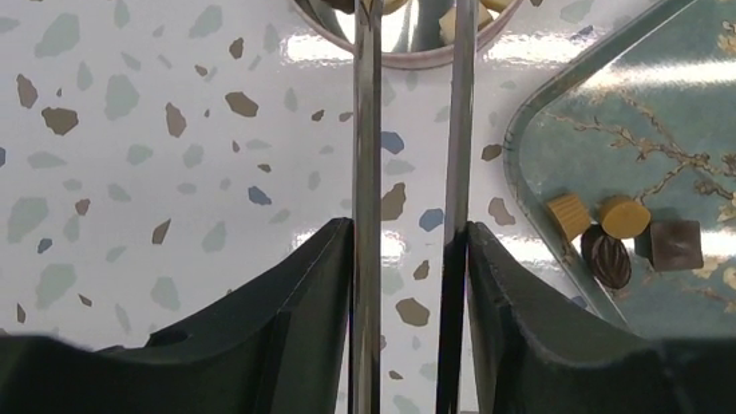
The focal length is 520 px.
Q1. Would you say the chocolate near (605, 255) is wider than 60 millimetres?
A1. no

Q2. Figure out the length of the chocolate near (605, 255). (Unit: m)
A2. 0.036 metres.

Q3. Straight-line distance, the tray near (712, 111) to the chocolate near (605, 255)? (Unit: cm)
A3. Close to 10.2 centimetres.

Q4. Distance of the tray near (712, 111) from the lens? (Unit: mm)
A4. 294 millimetres.

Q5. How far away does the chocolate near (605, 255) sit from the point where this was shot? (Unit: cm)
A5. Close to 28.6 centimetres.

